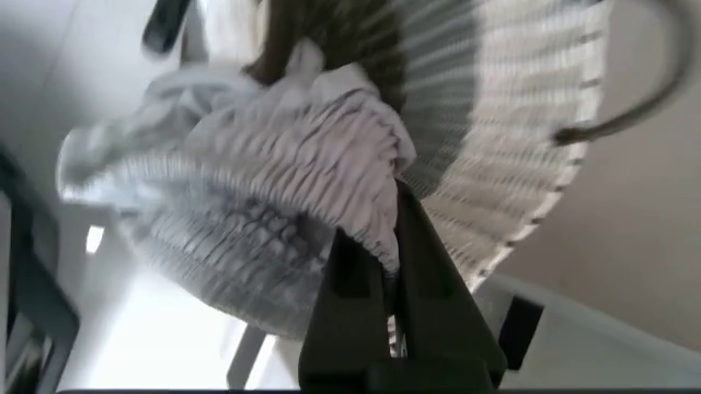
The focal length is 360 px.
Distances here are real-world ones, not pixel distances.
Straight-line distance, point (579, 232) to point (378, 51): 63 cm.
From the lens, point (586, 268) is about 79 cm away.
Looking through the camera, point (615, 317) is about 72 cm away.
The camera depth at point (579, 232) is 81 cm.
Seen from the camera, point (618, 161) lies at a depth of 79 cm.
